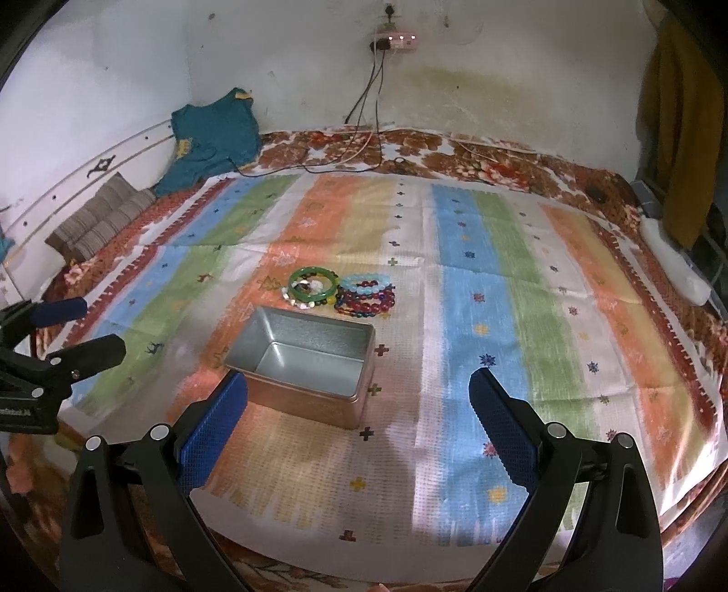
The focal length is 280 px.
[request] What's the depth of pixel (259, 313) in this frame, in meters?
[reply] 0.315
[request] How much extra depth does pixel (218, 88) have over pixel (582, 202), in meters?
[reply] 0.215
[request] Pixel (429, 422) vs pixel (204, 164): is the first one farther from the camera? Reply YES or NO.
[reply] NO
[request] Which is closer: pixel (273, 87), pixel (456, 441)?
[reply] pixel (456, 441)
